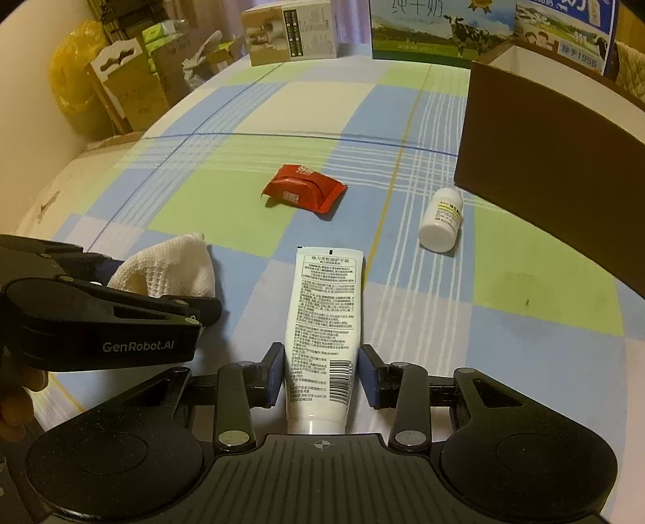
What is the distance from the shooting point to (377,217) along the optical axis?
0.763ft

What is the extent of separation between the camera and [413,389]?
0.079 meters

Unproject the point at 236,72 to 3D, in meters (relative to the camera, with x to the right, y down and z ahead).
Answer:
(-0.178, -0.427, 0.499)

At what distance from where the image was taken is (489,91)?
0.519 feet

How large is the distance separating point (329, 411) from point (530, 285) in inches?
6.60

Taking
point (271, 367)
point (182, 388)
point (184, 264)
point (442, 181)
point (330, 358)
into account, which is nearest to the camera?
point (182, 388)

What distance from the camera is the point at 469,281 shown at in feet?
0.624

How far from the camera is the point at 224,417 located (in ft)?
0.213

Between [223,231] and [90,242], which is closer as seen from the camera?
[223,231]

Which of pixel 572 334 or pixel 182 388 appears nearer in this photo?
pixel 182 388

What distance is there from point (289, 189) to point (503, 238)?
17.8 cm

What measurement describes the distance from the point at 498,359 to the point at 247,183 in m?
0.260

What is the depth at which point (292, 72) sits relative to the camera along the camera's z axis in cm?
45.3

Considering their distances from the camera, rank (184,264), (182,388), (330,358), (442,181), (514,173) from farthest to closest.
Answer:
(442,181) > (514,173) > (184,264) > (330,358) > (182,388)

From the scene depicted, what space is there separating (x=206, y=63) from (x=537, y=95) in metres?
1.184

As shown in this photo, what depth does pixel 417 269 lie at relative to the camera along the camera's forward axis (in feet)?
0.660

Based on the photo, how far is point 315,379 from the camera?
0.435 ft

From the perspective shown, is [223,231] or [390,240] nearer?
[390,240]

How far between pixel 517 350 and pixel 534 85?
0.579ft

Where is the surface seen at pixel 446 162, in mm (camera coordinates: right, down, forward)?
(124, -116, 266)

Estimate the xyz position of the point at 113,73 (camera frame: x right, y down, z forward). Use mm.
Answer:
(-844, -833, 775)

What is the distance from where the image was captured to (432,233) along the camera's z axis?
7.64 inches

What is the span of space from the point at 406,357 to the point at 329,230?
113 mm
